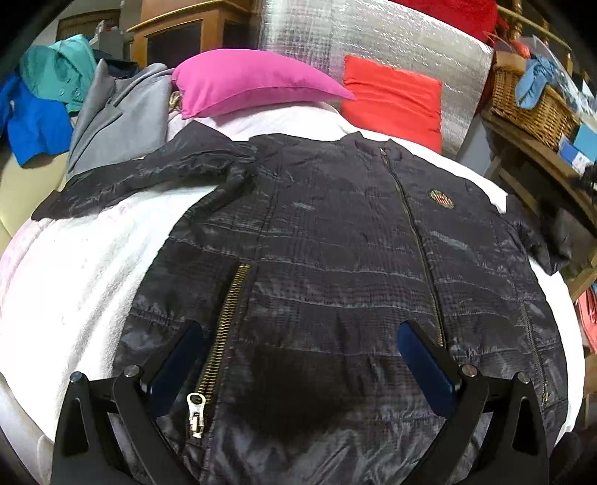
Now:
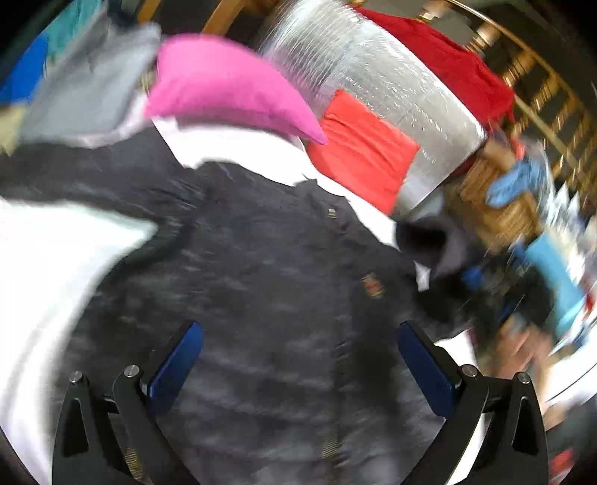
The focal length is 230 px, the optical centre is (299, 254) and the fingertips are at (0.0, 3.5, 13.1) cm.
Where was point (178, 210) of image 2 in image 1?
[238, 163]
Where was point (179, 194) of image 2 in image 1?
[236, 152]
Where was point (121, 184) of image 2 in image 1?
[181, 156]
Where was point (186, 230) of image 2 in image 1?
[249, 177]
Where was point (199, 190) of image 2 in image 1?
[254, 147]
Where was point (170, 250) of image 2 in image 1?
[238, 190]
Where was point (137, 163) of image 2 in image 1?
[190, 143]
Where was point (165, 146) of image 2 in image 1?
[210, 129]
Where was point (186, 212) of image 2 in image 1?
[246, 163]
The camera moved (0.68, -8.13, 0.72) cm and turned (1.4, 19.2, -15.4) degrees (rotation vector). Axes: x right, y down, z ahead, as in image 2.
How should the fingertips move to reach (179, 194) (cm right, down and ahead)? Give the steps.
In image 1: (236, 152)
Lens distortion: too large to triangulate
Depth ≈ 20.8 cm
Right of the camera ≈ -12.4 cm
Down from the camera ≈ -6.2 cm
Offset = (right, down, depth) - fingertips = (-12.4, -6.2, 20.8) - (0.0, 3.5, 13.1) = (-12.4, -9.7, 7.7) cm
Between the fingers? no
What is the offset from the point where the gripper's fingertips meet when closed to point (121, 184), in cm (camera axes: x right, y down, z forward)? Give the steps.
In image 1: (181, 156)
Lens distortion: too large to triangulate
Depth ≈ 17.0 cm
Right of the camera ≈ -17.8 cm
Down from the camera ≈ -7.0 cm
Offset = (right, down, depth) - fingertips = (-17.8, -7.0, 17.0) - (0.0, 3.5, 13.1) = (-17.8, -10.5, 3.9) cm
Between the fingers? no
